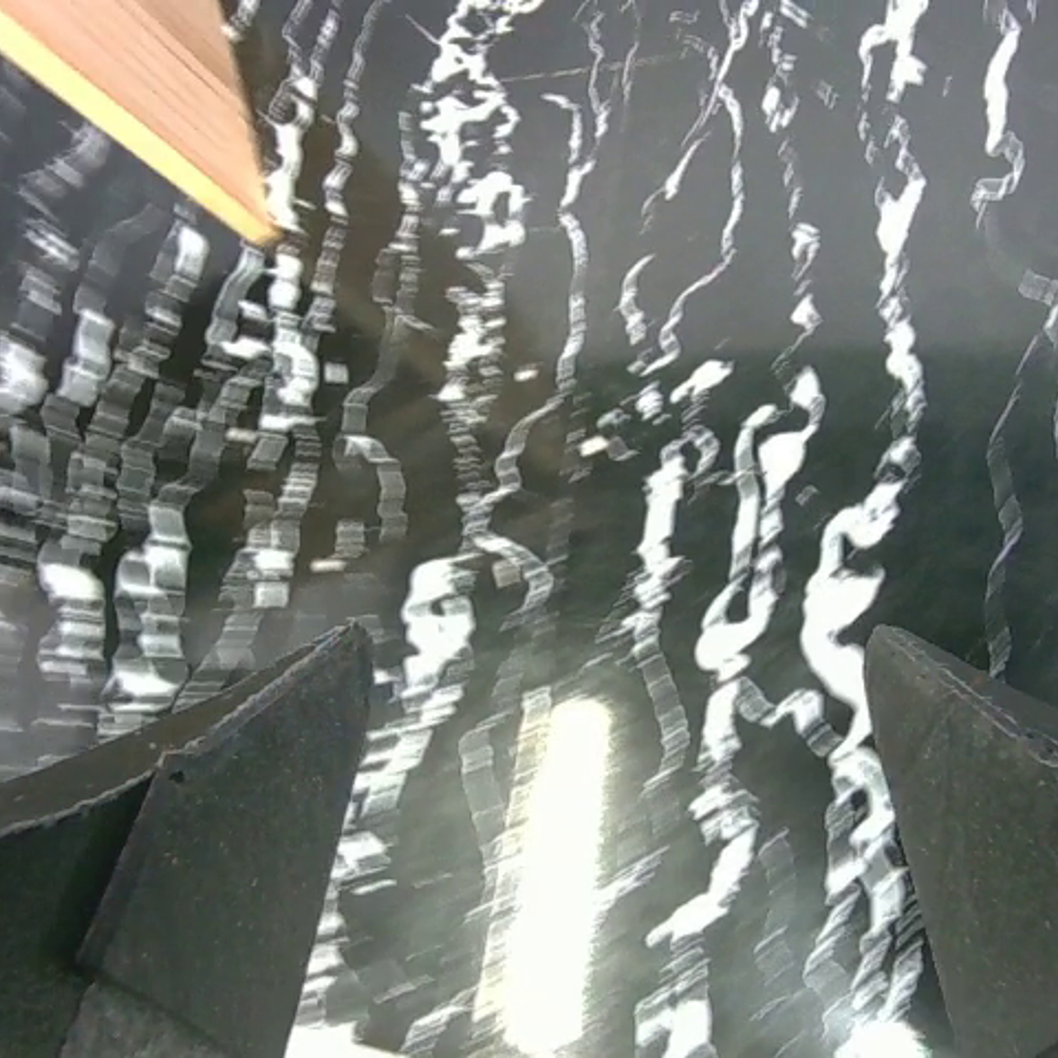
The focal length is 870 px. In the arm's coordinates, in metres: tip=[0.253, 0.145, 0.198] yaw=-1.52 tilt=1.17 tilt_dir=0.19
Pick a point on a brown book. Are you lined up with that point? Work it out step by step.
Brown book: at (144, 67)
Spot straight below the gripper: (781, 719)
Gap right in the picture ≈ -0.238 m
Gap up in the picture ≈ 0.270 m
Picture right, in the arm's axes = (cos(yaw), sin(yaw)) = (cos(-1.52), sin(-1.52)) = (0.051, -0.999)
Picture up, in the arm's axes = (-sin(yaw), cos(yaw)) = (0.999, 0.051)
Move = gap right × picture right + gap up × picture up = -0.238 × (0.051, -0.999) + 0.270 × (0.999, 0.051) = (0.258, 0.252) m
New position = tip + move = (0.253, 0.145) + (0.258, 0.252) = (0.511, 0.397) m
Length of the move = √(0.258² + 0.252²) = 0.361 m
Lined up (within 0.02 m)? 0.361 ≥ 0.02, so no
